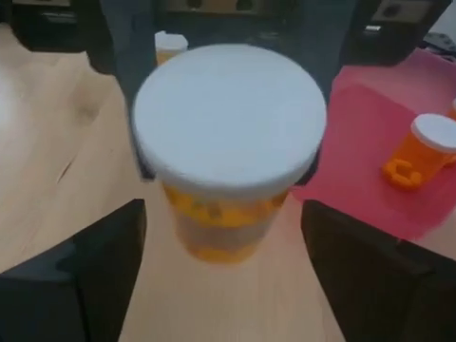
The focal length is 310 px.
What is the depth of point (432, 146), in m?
0.265
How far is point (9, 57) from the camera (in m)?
0.441
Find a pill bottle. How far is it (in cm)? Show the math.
Position in the image: (438, 138)
Edge pixels: (408, 133), (440, 169)
Apparent span = sqrt((440 - 408)**2 + (169 - 133)**2) = 48 px
Real span ~ 4.4 cm
Depth = focal length * real span / apparent span = 310 * 4.4 / 48 = 28.4 cm
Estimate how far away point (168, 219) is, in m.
0.277
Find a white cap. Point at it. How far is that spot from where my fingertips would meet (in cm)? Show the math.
Where the fingertips would meet: pixel (223, 223), depth ~ 10.9 cm
White cap: pixel (229, 104), depth ~ 7.6 cm
Forward = object depth - fingertip depth = 7.6 - 10.9 = -3.3 cm
Right of the fingertips ~ -0.2 cm
Down from the fingertips ~ -3.5 cm
Total distance = sqrt(forward**2 + right**2 + down**2) = sqrt((-3.3)**2 + (-0.2)**2 + (-3.5)**2) = 4.8 cm
